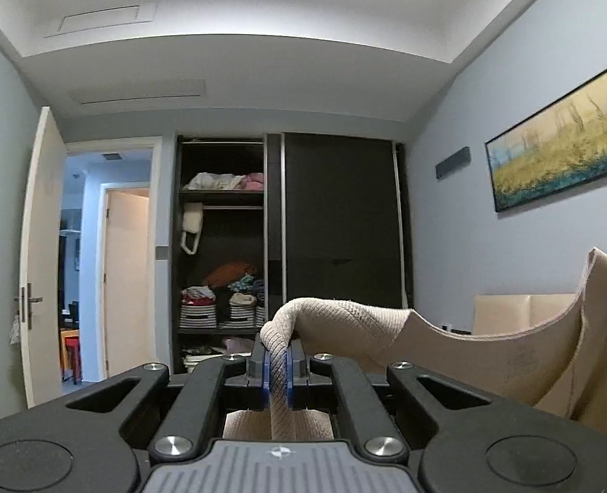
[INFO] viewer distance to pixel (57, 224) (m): 2.1
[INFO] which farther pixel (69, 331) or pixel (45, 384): pixel (69, 331)
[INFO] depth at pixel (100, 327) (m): 3.3
